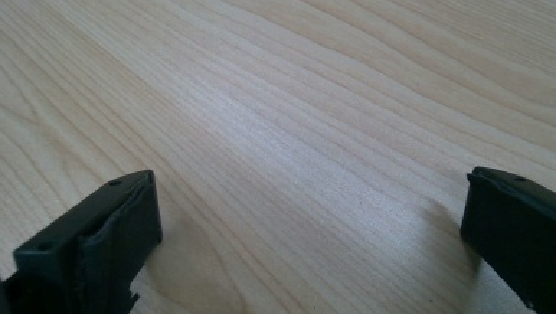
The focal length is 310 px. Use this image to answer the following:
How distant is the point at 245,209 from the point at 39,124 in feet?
0.273

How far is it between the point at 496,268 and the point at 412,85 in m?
0.072

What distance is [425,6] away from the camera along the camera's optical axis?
140 mm

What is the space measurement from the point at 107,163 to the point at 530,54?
0.555 feet

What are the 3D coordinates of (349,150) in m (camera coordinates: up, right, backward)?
(0.002, 0.025, -0.108)

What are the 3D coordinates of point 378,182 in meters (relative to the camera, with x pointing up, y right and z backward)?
(-0.008, 0.033, -0.102)

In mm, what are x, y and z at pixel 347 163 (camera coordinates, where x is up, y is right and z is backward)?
(-2, 24, -105)

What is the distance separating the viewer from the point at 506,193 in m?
0.068

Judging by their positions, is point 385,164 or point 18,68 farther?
point 18,68

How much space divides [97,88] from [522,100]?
0.533 ft

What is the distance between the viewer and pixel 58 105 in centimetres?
11.8

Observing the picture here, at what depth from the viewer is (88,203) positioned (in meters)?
0.065

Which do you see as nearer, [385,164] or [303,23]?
[385,164]

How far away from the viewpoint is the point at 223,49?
13.0 cm

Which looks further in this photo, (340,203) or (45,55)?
(45,55)

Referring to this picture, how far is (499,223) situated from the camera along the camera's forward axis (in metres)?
0.070

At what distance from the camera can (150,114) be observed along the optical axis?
0.116 metres

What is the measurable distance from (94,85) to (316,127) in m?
0.088

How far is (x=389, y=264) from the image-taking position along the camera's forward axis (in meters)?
0.091

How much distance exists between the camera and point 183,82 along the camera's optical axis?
122 millimetres

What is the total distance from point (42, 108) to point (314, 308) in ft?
0.392
